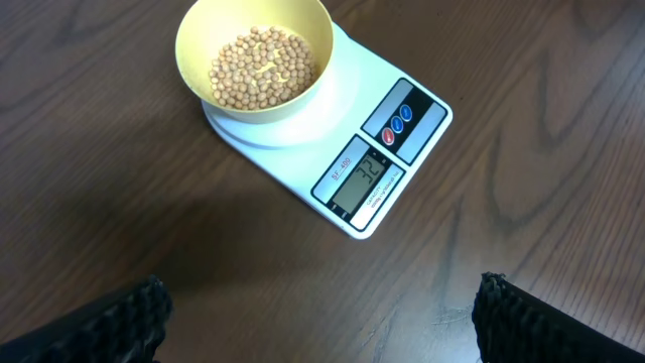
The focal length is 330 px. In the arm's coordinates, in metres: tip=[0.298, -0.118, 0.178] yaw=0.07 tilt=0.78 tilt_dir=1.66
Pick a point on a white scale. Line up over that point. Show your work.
White scale: at (346, 159)
Where the gripper would land: (327, 293)
Error right in the image ≈ 0.016 m
Error up in the image ≈ 0.108 m
Image right, in the arm's axes = (cos(yaw), sin(yaw)) = (cos(0.07), sin(0.07)) = (0.998, 0.070)
Image up, in the arm's axes = (-sin(yaw), cos(yaw)) = (-0.070, 0.998)
Move = error right × image right + error up × image up = 0.016 × (0.998, 0.070) + 0.108 × (-0.070, 0.998) = (0.008, 0.109) m
Target = tip + move = (0.298, -0.118) + (0.008, 0.109) = (0.306, -0.009) m
Length of the move = √(0.008² + 0.109²) = 0.109 m
Lined up before the move (within 0.02 m)? 0.109 ≥ 0.02, so no
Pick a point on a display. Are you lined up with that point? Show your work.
Display: at (366, 174)
Where the gripper would land: (327, 293)
Error right in the image ≈ 0.033 m
Error up in the image ≈ 0.096 m
Image right, in the arm's axes = (cos(yaw), sin(yaw)) = (cos(0.07), sin(0.07)) = (0.998, 0.070)
Image up, in the arm's axes = (-sin(yaw), cos(yaw)) = (-0.070, 0.998)
Move = error right × image right + error up × image up = 0.033 × (0.998, 0.070) + 0.096 × (-0.070, 0.998) = (0.026, 0.098) m
Target = tip + move = (0.298, -0.118) + (0.026, 0.098) = (0.324, -0.020) m
Length of the move = √(0.026² + 0.098²) = 0.101 m
Lined up (within 0.02 m)? 0.101 ≥ 0.02, so no
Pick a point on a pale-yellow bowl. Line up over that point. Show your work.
Pale-yellow bowl: at (218, 19)
Where the gripper would land: (327, 293)
Error right in the image ≈ -0.091 m
Error up in the image ≈ 0.213 m
Image right, in the arm's axes = (cos(yaw), sin(yaw)) = (cos(0.07), sin(0.07)) = (0.998, 0.070)
Image up, in the arm's axes = (-sin(yaw), cos(yaw)) = (-0.070, 0.998)
Move = error right × image right + error up × image up = -0.091 × (0.998, 0.070) + 0.213 × (-0.070, 0.998) = (-0.106, 0.206) m
Target = tip + move = (0.298, -0.118) + (-0.106, 0.206) = (0.192, 0.088) m
Length of the move = √((-0.106)² + 0.206²) = 0.232 m
Lined up before the move (within 0.02 m)? 0.232 ≥ 0.02, so no
